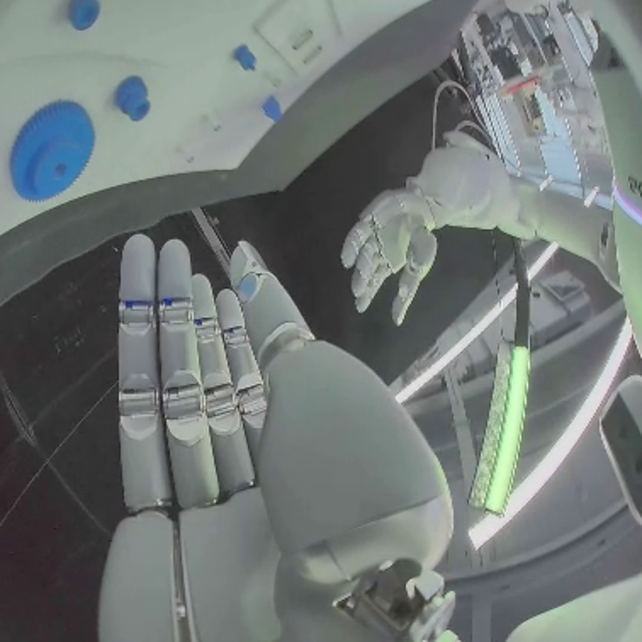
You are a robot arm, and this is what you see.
The spot at pixel [454, 255] lies at roughly 128.2 centimetres from the camera.
The camera sees the spot at pixel [192, 128] at a depth of 19.4 centimetres.
Between the spot at pixel [332, 296] and the spot at pixel [320, 242], the distance is 23.8 centimetres.
From the viewpoint of this photo, the spot at pixel [332, 296] is 121.6 centimetres away.
When the spot at pixel [403, 338] and the spot at pixel [140, 192] are compared by camera distance, the farther is the spot at pixel [403, 338].
